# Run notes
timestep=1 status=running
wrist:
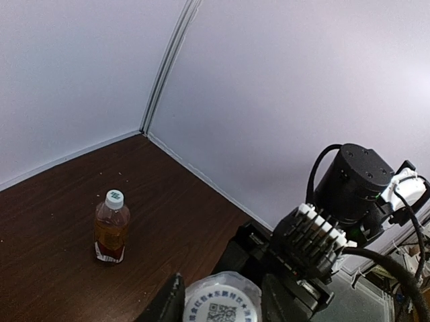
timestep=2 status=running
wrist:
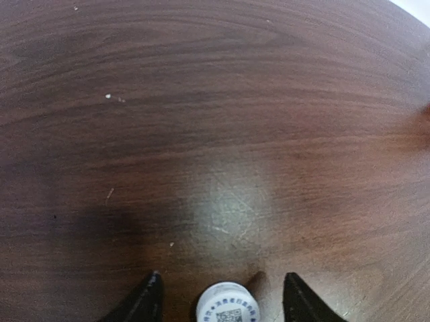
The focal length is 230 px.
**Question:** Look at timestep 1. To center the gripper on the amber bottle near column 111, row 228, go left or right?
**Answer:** left

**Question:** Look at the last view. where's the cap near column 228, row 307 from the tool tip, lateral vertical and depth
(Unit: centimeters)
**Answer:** 0.3 right, then 0.8 down, then 0.8 back

